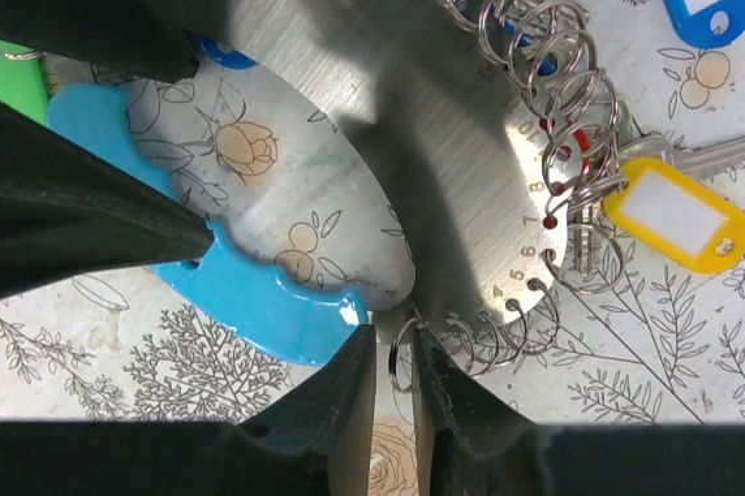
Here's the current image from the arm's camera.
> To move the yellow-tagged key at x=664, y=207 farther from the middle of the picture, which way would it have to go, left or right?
right
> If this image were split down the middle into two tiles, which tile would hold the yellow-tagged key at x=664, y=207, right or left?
right
